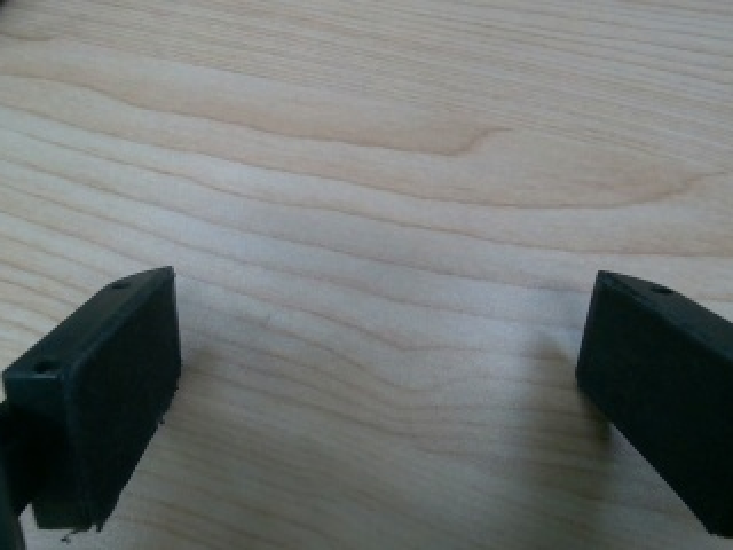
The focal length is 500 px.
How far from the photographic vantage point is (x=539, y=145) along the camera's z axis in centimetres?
13.4

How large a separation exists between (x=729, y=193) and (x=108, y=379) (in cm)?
14.5

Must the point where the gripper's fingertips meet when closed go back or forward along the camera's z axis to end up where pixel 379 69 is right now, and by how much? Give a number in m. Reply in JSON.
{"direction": "forward", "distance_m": 0.031}

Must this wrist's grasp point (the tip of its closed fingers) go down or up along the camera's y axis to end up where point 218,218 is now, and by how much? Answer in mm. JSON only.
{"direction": "up", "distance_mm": 20}

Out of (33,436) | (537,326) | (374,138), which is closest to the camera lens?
(33,436)

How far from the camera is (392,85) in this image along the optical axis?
0.14 meters

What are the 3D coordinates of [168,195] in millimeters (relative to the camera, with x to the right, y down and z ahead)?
(-49, -20, 120)

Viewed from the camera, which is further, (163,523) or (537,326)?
(537,326)

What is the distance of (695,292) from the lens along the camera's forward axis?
0.384ft

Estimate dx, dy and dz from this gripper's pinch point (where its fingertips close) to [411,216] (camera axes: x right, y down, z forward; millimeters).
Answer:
(10, -21, 9)

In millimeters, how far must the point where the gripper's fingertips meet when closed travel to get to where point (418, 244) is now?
19

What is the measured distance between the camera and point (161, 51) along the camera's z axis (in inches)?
5.64

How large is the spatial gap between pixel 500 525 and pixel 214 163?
4.06 inches

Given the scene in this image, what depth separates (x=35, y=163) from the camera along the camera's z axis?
0.12m

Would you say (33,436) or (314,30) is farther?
(314,30)

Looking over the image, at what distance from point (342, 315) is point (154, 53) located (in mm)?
100

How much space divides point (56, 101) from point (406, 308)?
4.43 inches

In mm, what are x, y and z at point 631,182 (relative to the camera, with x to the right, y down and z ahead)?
(66, -23, 130)

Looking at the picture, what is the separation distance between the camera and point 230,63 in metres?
0.14

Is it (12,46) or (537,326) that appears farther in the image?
(12,46)

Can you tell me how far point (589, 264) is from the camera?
0.12 m

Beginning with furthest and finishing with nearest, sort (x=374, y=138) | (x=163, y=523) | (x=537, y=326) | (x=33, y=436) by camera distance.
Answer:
1. (x=374, y=138)
2. (x=537, y=326)
3. (x=163, y=523)
4. (x=33, y=436)

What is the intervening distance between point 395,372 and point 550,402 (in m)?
0.03

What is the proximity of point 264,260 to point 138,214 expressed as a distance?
3.4cm

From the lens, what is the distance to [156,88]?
0.14m

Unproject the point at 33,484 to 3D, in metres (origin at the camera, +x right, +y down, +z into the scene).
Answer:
(-0.041, 0.026, 0.058)

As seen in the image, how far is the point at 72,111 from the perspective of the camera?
0.430 ft
